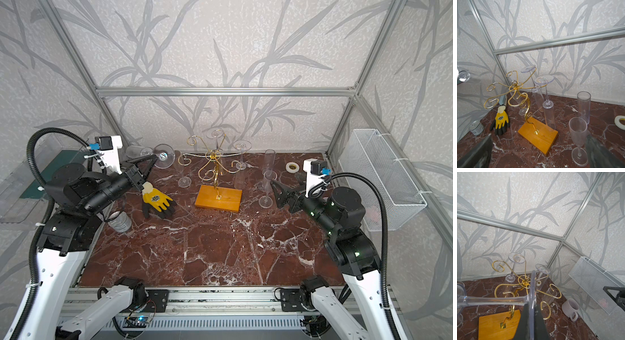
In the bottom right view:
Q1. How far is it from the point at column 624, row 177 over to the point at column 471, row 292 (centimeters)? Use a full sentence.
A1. The point at column 471, row 292 lies at a distance from the point at column 624, row 177 of about 119.8 centimeters.

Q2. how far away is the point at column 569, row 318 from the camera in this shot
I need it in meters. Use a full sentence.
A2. Seen from the camera, the point at column 569, row 318 lies at a depth of 0.710 meters.

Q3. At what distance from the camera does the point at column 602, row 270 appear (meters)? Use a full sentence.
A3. In camera coordinates, the point at column 602, row 270 has a depth of 0.739 meters.

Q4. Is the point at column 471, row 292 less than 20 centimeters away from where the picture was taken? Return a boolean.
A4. false

